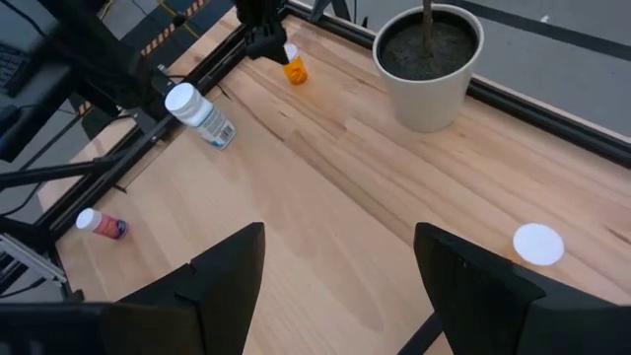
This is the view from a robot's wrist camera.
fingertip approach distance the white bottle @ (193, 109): 27.4 centimetres
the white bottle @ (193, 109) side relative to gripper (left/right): left
